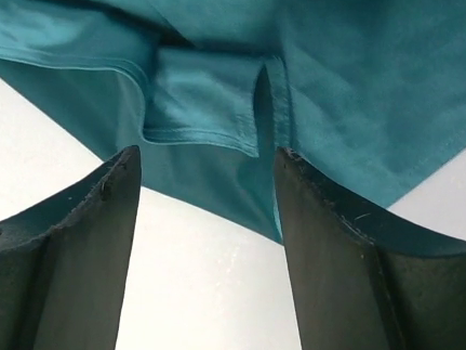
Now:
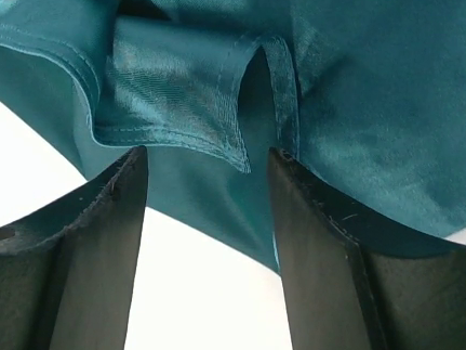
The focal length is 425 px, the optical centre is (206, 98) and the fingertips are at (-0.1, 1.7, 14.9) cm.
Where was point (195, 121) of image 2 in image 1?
[216, 122]
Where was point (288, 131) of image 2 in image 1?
[282, 126]
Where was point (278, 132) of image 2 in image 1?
[275, 127]
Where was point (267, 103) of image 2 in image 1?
[268, 106]
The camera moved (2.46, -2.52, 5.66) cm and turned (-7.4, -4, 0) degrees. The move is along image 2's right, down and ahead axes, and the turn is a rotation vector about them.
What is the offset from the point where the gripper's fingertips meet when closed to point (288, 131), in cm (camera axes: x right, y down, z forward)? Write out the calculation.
Same point in image 1: (282, 126)
Lens distortion: small
Corrected for the turn = (282, 126) rotated by (7.4, 4, 0) degrees = (313, 71)
Disparity in y = 71 - 131 = -60 px
Pixels from centre = 71 - 98 = -27 px
Depth = (focal length * move down - pixels from centre * move ahead) / disparity = (425 * (-2.52) - (-27) * 5.66) / (-60) = (-1071 - (-152.82)) / (-60) = -918.18 / (-60) = 15.3 cm
Right of the camera = (x - centre x) * depth / focal length = (288 - 206) * 15.3 / 425 = 3.0 cm
Down from the camera = (y - centre y) * depth / focal length = (131 - 98) * 15.3 / 425 = 1.2 cm
Offset = (right, down, depth) - fingertips = (3.0, 1.2, 15.3) - (-0.1, 1.7, 14.9) = (3.1, -0.5, 0.4) cm
Between the fingers? maybe
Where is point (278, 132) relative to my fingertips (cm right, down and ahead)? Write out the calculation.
Same point in image 1: (275, 127)
Lens distortion: small
Corrected for the turn = (275, 127) rotated by (7.4, 4, 0) degrees = (306, 72)
Disparity in y = 72 - 132 = -60 px
Pixels from centre = 72 - 98 = -26 px
Depth = (focal length * move down - pixels from centre * move ahead) / disparity = (425 * (-2.52) - (-26) * 5.66) / (-60) = (-1071 - (-147.16)) / (-60) = -923.84 / (-60) = 15.4 cm
Right of the camera = (x - centre x) * depth / focal length = (278 - 206) * 15.4 / 425 = 2.6 cm
Down from the camera = (y - centre y) * depth / focal length = (132 - 98) * 15.4 / 425 = 1.2 cm
Offset = (right, down, depth) - fingertips = (2.6, 1.2, 15.4) - (-0.1, 1.7, 14.9) = (2.7, -0.5, 0.5) cm
Between the fingers? maybe
